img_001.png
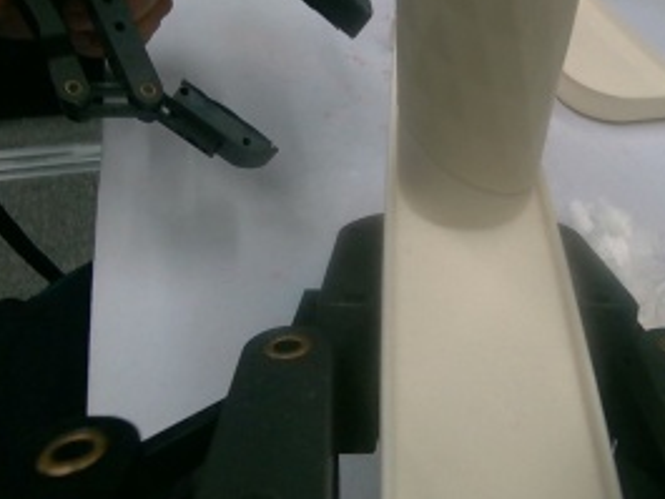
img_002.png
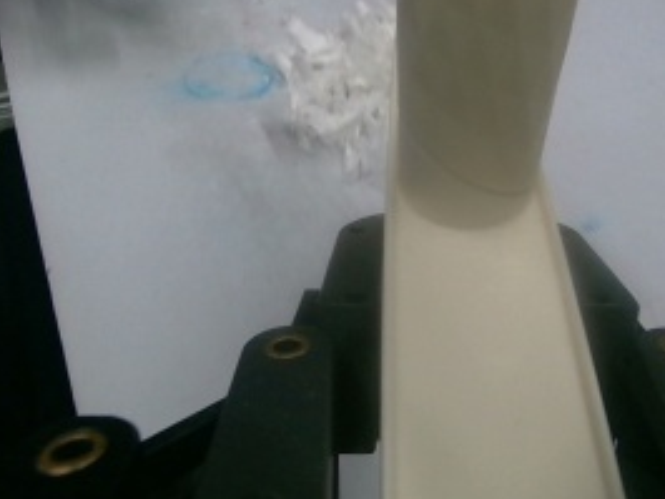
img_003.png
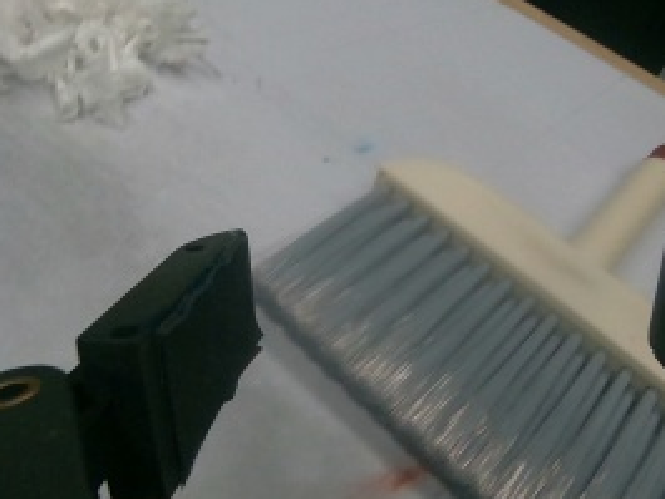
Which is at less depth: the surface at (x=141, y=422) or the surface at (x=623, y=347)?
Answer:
The surface at (x=141, y=422).
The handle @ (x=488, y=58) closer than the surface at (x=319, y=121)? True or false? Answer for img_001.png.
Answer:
True.
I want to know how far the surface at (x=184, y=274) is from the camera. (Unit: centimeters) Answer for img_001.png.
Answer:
22.3 cm.
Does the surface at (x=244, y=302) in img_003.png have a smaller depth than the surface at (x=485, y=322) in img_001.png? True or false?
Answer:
False.
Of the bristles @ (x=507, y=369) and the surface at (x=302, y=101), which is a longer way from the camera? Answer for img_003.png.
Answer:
The surface at (x=302, y=101).
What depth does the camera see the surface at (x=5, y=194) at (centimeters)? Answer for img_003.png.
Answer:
19.1 cm.
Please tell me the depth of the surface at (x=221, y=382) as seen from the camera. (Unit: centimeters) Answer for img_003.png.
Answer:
8.8 cm.
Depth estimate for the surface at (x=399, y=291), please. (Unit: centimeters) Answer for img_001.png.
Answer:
8.3 cm.
